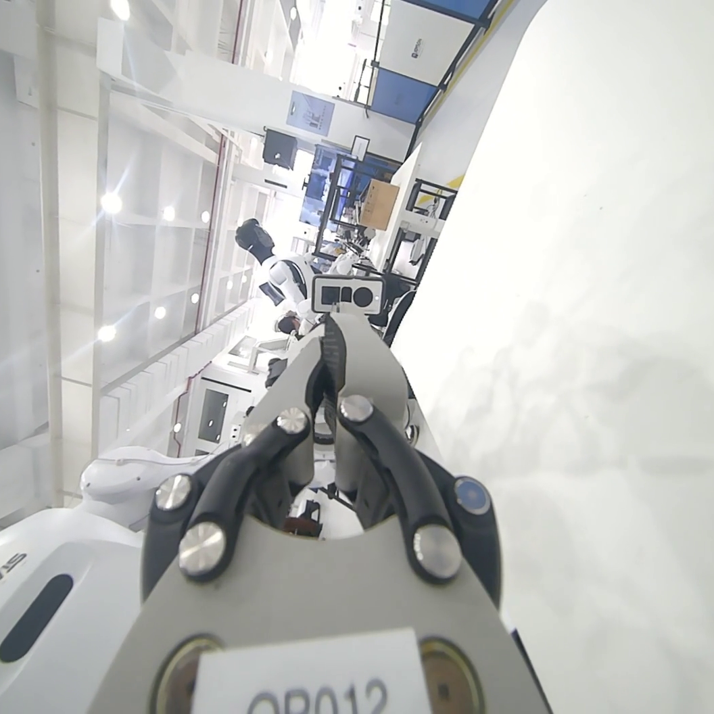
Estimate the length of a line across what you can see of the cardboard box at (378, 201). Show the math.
Real size ≈ 22.4 cm
Opposite edges: (372, 227), (384, 183)
Apparent size = √((384 − 372)² + (227 − 183)²) = 46 px
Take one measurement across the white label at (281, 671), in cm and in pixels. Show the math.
Real size ≈ 3.2 cm
Opposite edges: (197, 671), (422, 671)
Apparent size = 422 − 197 = 225 px
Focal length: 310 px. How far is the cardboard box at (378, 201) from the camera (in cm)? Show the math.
Distance from the camera = focal length × real size ÷ apparent size = 310 × 22.4 ÷ 46 = 151.0 cm
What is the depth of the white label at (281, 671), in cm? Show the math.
Distance from the camera = focal length × real size ÷ apparent size = 310 × 3.2 ÷ 225 = 4.4 cm
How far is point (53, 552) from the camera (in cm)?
32.0
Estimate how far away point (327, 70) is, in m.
4.387
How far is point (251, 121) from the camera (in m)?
3.546
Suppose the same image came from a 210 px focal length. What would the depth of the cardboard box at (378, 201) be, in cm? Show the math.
Distance from the camera = focal length × real size ÷ apparent size = 210 × 22.4 ÷ 46 = 102.3 cm
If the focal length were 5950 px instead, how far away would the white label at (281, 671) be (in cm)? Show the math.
Distance from the camera = focal length × real size ÷ apparent size = 5950 × 3.2 ÷ 225 = 84.6 cm
